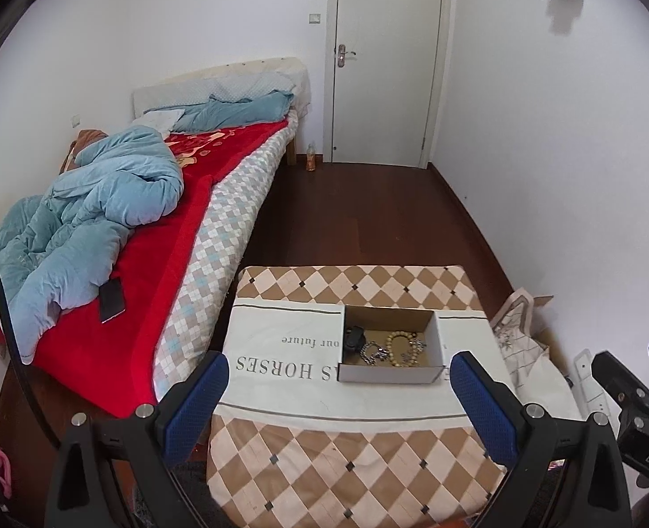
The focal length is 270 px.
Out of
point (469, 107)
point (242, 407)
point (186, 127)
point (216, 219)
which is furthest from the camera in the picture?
point (186, 127)

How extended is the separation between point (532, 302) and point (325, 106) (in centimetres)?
195.8

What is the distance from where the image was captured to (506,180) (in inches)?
44.22

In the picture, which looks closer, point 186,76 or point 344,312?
point 344,312

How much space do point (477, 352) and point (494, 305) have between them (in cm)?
83.2

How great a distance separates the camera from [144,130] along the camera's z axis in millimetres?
957

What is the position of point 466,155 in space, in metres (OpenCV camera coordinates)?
(0.937, -0.732, 1.538)

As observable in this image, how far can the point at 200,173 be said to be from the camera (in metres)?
0.994

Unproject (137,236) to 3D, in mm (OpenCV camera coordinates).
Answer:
(-571, -89, 685)

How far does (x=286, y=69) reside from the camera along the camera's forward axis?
162.8 centimetres

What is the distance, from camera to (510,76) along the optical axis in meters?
0.900

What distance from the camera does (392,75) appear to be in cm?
169.9

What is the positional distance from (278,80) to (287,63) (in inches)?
6.33

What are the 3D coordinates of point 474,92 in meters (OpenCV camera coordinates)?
(0.937, -1.115, 1.293)

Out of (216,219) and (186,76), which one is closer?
(216,219)

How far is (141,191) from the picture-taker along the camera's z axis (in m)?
0.632

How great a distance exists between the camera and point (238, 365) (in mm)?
463

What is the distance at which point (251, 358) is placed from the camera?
47.8 cm

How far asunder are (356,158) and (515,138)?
143.6 cm

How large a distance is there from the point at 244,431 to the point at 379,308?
1.066ft

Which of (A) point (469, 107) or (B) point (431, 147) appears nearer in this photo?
(A) point (469, 107)

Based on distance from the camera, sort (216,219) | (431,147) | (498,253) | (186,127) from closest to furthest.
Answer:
(216,219) < (498,253) < (186,127) < (431,147)

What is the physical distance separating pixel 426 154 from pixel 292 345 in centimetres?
222.4
